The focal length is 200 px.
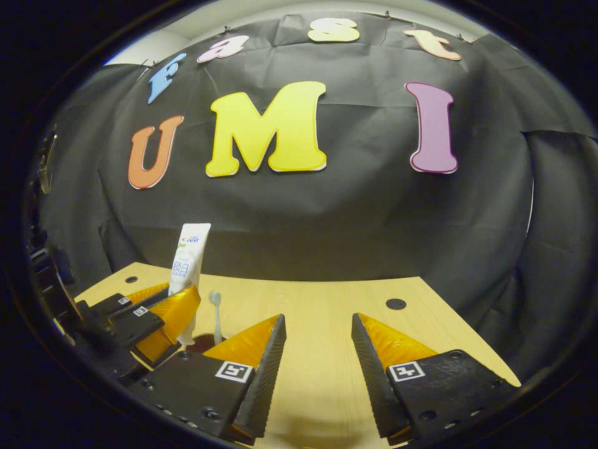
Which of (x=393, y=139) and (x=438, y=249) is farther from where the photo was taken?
(x=438, y=249)

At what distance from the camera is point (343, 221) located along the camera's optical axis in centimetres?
51.1

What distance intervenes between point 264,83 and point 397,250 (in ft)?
2.315

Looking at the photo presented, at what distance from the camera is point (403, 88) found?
15.59 inches

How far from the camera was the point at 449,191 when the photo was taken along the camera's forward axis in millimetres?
435

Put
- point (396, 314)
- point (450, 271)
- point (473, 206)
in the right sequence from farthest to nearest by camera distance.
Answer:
1. point (450, 271)
2. point (473, 206)
3. point (396, 314)

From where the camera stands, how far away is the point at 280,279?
0.583 m

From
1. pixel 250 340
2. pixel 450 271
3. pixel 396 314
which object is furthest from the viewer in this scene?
pixel 450 271

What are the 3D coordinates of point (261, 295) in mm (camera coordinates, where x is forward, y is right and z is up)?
(496, -102, -211)

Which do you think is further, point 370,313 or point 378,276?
point 378,276

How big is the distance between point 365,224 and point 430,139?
1.084 ft

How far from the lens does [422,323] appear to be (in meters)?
0.323

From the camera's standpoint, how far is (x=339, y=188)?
48.9cm

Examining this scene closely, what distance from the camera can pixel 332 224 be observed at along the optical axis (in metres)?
0.517

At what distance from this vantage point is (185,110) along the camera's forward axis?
20.38 inches

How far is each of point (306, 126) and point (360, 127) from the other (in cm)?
14.1

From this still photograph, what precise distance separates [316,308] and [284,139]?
1.605 ft

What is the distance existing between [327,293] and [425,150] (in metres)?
0.509

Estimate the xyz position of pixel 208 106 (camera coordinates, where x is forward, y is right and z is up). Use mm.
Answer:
(506, -315, 445)

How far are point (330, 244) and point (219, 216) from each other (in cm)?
33.3

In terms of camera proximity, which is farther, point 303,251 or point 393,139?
point 303,251

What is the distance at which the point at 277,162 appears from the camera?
500 mm

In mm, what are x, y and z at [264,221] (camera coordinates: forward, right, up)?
(539, -95, 11)
